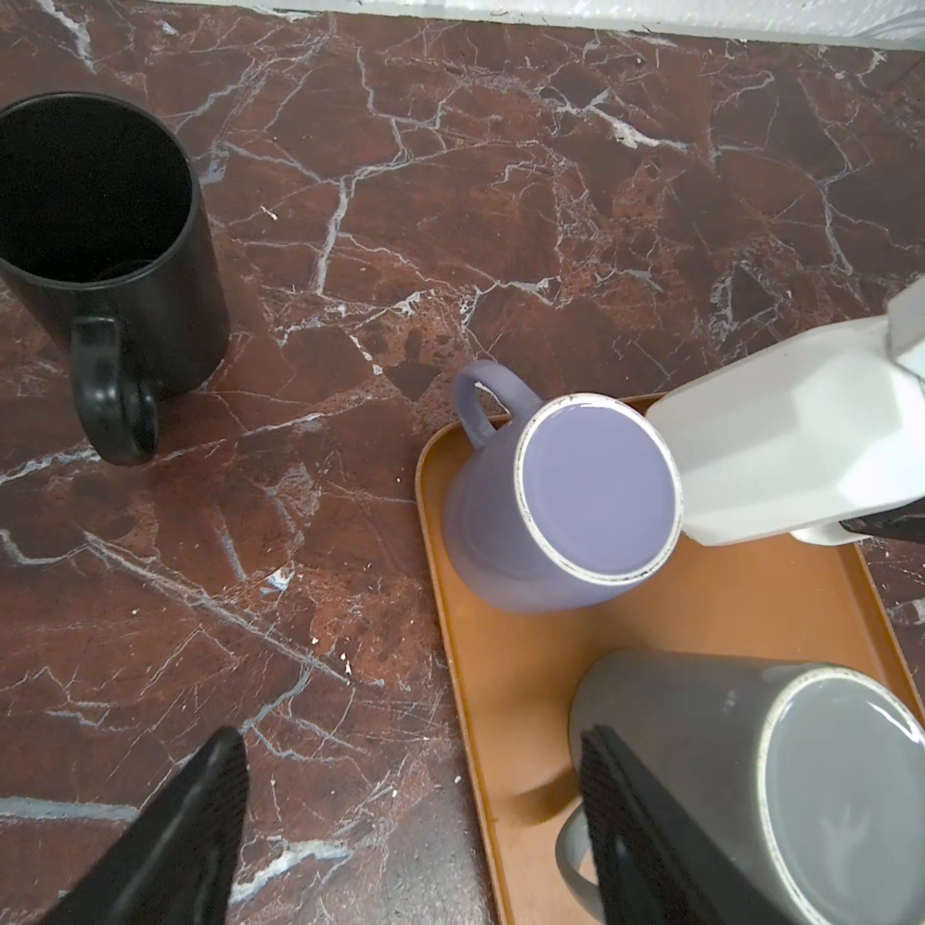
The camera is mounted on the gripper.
Which way in the image would the black mug @ [95, 239] need to slide to cover the white faceted mug @ [798, 455], left or right?
(A) right
(B) left
A
To fix the centring error on the grey mug @ [798, 784], should the camera be rotated left or right?
(A) right
(B) left
A
To lose sight of the grey mug @ [798, 784] as quickly as possible by panning, which way should the camera go, right or left?
(A) left
(B) right
A
In the OpenGL convention, where the camera looks down the negative z axis, which object has a z value nearer to zero, the black mug @ [95, 239] or the grey mug @ [798, 784]?
(A) the grey mug
(B) the black mug
A
Claim one: the black mug @ [95, 239] sits left of the white faceted mug @ [798, 455]. Claim two: the black mug @ [95, 239] sits right of the white faceted mug @ [798, 455]. Which claim is false, the second claim or the first claim?
(A) the first claim
(B) the second claim
B
If the black mug @ [95, 239] and the grey mug @ [798, 784] swapped places, would the black mug @ [95, 239] look smaller to the camera afterward?
(A) no
(B) yes
A
